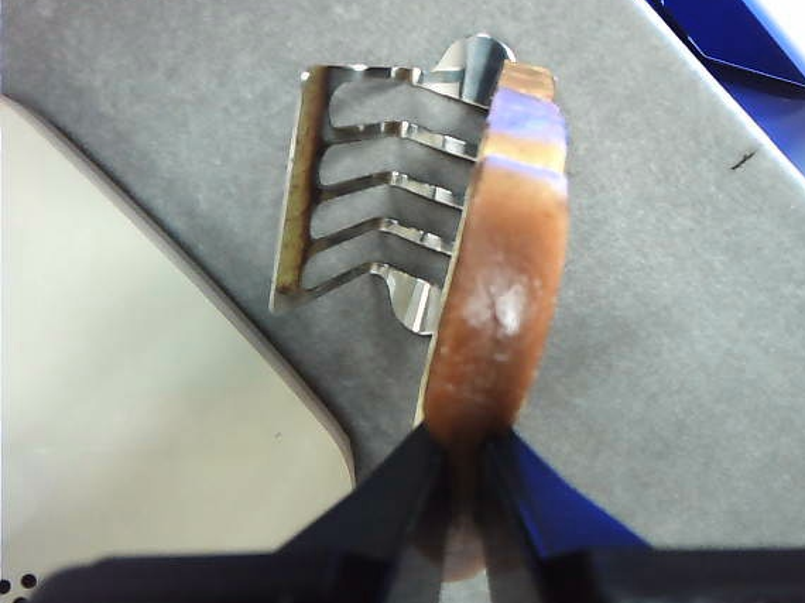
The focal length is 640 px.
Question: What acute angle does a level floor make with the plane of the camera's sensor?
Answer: 29°.

